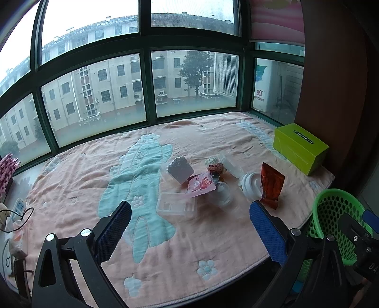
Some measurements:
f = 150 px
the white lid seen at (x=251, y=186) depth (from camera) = 32.7 cm
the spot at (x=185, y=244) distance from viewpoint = 26.0 cm
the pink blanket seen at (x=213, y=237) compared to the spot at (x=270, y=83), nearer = the pink blanket seen at (x=213, y=237)
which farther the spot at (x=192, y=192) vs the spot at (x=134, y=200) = the spot at (x=134, y=200)
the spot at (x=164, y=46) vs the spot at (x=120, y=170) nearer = the spot at (x=120, y=170)
